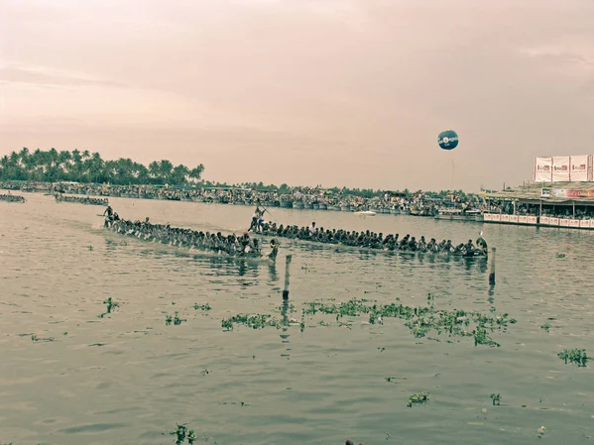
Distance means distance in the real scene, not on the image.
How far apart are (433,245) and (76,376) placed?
122 feet

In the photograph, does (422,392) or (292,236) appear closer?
(422,392)

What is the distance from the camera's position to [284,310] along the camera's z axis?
2645cm

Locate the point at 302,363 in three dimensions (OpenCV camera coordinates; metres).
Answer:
(0.19, 4.47, 19.17)

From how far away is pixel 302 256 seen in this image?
47.2m

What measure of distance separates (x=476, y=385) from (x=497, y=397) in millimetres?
1030

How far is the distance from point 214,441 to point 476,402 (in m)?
7.34

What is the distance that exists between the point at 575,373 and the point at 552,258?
3516cm

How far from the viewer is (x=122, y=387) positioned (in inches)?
652

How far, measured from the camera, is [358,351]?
20.7 m

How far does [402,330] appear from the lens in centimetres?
2366

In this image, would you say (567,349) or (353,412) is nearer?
(353,412)

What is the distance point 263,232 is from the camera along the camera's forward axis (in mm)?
62435

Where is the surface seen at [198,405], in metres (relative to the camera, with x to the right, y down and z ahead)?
(-2.53, 4.73, 15.56)

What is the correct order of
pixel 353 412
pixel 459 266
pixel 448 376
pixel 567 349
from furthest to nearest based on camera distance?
1. pixel 459 266
2. pixel 567 349
3. pixel 448 376
4. pixel 353 412

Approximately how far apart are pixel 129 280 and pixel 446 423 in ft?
72.0

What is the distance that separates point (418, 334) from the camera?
2296 cm

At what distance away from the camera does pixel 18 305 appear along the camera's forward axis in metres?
25.6

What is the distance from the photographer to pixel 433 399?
16.6 metres

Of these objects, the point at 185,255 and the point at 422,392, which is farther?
the point at 185,255

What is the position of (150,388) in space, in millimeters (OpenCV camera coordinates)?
(-4038, 4558, 16606)

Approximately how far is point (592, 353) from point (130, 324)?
16967 mm

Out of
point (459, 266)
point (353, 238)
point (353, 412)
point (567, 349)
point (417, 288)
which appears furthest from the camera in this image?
point (353, 238)
